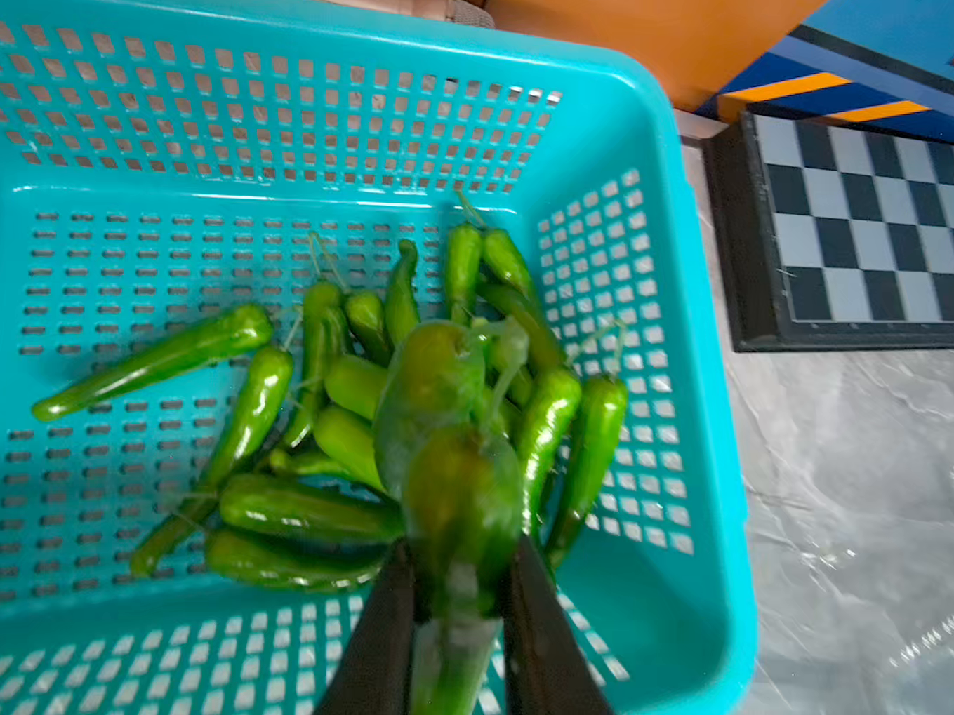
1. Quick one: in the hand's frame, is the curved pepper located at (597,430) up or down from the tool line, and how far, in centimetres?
down: 6.1 centimetres
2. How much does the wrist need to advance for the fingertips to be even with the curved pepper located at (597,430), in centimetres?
about 10.3 centimetres
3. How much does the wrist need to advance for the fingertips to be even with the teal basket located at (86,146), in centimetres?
about 16.4 centimetres
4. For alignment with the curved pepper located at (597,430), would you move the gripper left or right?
right
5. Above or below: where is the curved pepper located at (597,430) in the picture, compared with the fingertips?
above
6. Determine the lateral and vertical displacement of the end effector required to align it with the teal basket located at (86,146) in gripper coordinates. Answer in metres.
left: 0.177 metres / up: 0.046 metres
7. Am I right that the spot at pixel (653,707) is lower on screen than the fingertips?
yes
